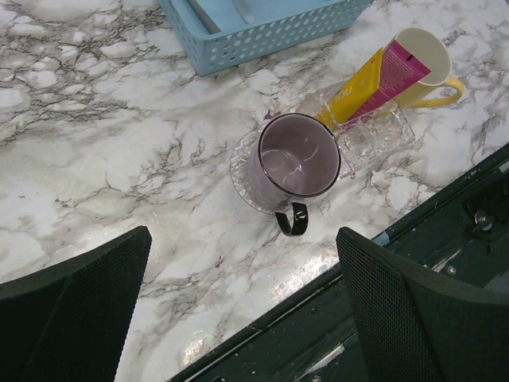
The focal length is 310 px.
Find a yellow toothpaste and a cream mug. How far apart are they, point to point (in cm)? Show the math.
Yellow toothpaste: at (361, 87), depth ≈ 29.7 cm
Cream mug: at (419, 41), depth ≈ 38.6 cm
Offset in the image plane ≈ 13.6 cm
Depth offset = 38.6 - 29.7 = 8.9 cm
Straight-line distance = √(offset in the image plane² + depth offset²) = √(13.6² + 8.9²) = 16.3 cm
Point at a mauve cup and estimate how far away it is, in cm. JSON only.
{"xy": [294, 162], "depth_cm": 39.1}
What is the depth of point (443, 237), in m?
0.439
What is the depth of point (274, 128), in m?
0.323
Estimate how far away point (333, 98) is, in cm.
33.5
